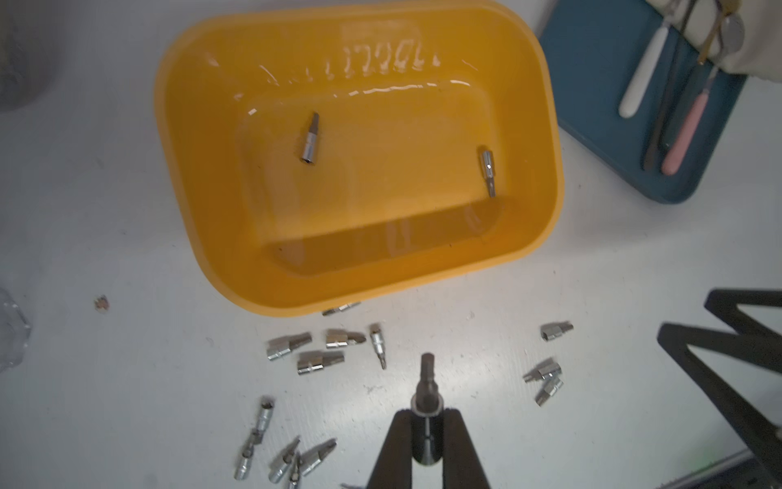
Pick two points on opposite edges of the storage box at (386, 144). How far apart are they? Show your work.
Actual span ≈ 25.5 cm
Edge pixels: (172, 181), (556, 116)
Span in pixels = √((556 − 172)² + (181 − 116)²) = 389 px
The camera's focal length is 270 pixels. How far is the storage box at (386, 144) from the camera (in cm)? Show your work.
Depth = focal length × actual span ÷ span in pixels = 270 × 25.5 ÷ 389 = 17.7 cm
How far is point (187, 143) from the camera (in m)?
0.165
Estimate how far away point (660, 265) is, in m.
0.312
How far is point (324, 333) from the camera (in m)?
0.239
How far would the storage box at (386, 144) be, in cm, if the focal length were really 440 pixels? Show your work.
Depth = focal length × actual span ÷ span in pixels = 440 × 25.5 ÷ 389 = 28.8 cm
